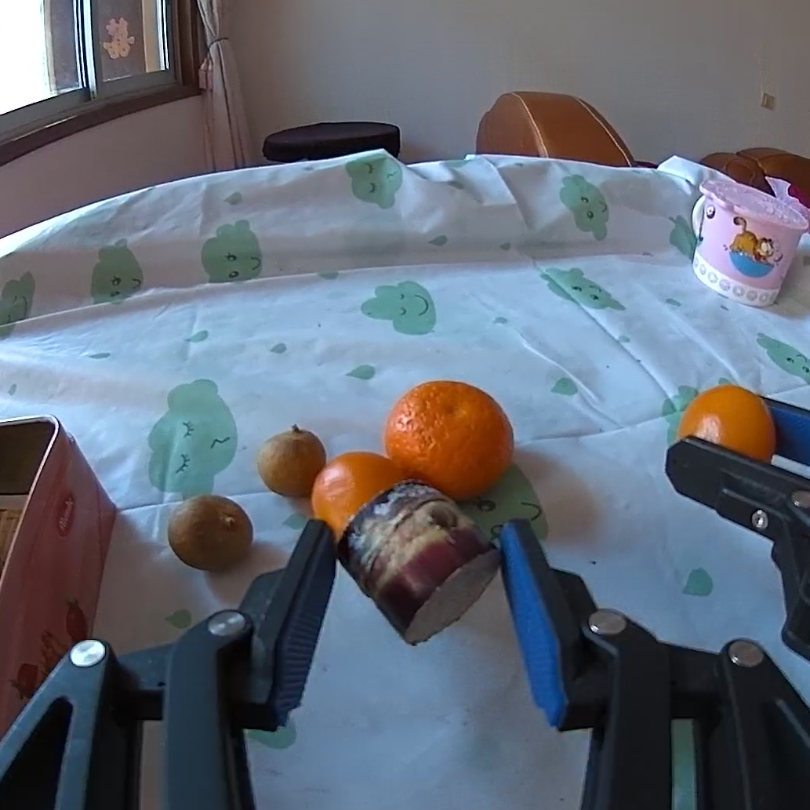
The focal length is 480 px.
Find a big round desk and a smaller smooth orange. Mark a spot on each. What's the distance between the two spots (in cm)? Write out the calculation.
Big round desk: at (509, 313), depth ≈ 27.8 cm
Smaller smooth orange: at (351, 482), depth ≈ 14.6 cm
Gap in the image plane ≈ 11.0 cm
Depth gap = 27.8 - 14.6 = 13.2 cm
Distance = √(gap in the image plane² + depth gap²) = √(11.0² + 13.2²) = 17.2 cm
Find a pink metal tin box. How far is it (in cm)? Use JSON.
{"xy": [63, 502], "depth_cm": 12.6}
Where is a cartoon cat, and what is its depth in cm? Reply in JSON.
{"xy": [749, 242], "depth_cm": 28.9}
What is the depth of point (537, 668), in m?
0.077
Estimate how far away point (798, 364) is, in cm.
26.0
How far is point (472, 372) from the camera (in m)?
0.233
